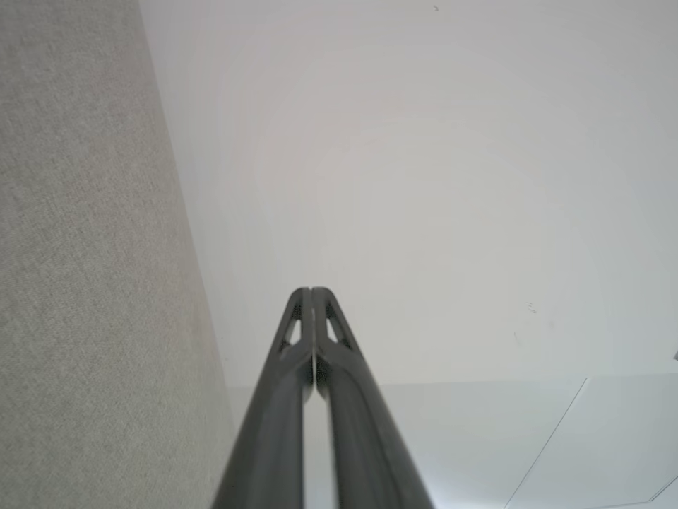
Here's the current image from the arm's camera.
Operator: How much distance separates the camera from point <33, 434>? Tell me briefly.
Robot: Point <33, 434> is at a depth of 153 millimetres.
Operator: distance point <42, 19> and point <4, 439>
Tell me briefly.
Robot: The estimated distance from point <4, 439> to point <42, 19> is 207 millimetres.
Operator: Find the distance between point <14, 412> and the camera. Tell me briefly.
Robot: The z-distance from the camera to point <14, 412> is 144 millimetres.
